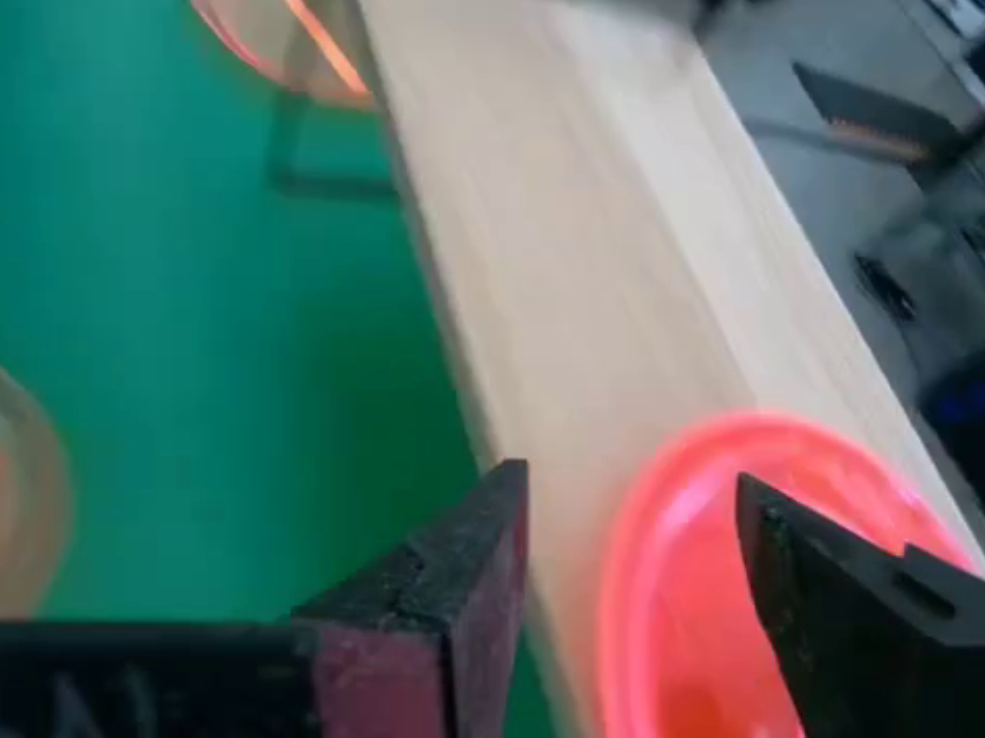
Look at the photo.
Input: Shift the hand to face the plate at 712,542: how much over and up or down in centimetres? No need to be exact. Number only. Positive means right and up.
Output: (3, -5)
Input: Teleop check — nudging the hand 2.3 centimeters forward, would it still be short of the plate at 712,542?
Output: Yes
